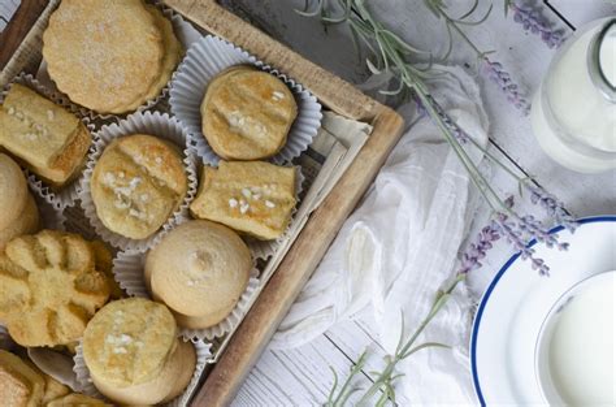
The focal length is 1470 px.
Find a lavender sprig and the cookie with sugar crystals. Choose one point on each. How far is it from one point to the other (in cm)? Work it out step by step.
Lavender sprig: pixel (506, 85), depth: about 79.9 cm
Cookie with sugar crystals: pixel (138, 185), depth: about 78.7 cm
Difference in the image plane: about 20.7 cm
Depth difference = 79.9 - 78.7 = 1.2 cm
Straight-line distance = sqrt(difference in the image plane^2 + depth difference^2) = sqrt(20.7^2 + 1.2^2) = 20.7 cm
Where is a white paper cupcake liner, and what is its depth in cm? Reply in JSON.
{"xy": [209, 68], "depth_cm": 81.0}
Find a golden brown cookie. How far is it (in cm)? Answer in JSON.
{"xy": [137, 353], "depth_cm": 77.3}
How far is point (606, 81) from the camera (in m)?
0.74
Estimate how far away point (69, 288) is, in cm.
78.9
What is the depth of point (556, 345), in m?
0.80
